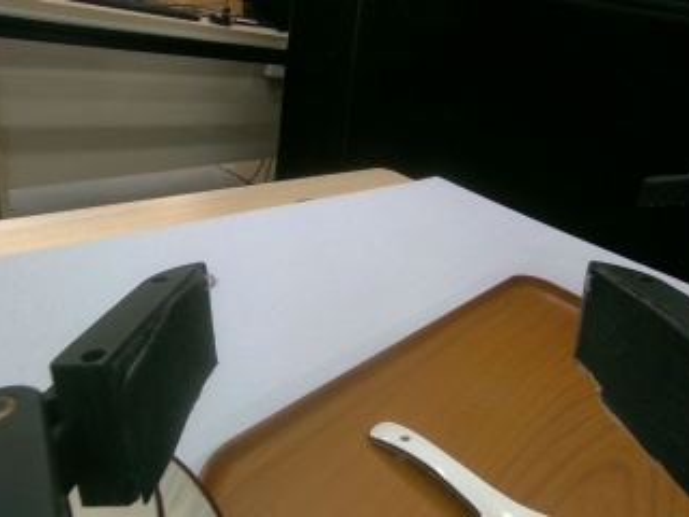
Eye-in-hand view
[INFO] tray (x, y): (494,388)
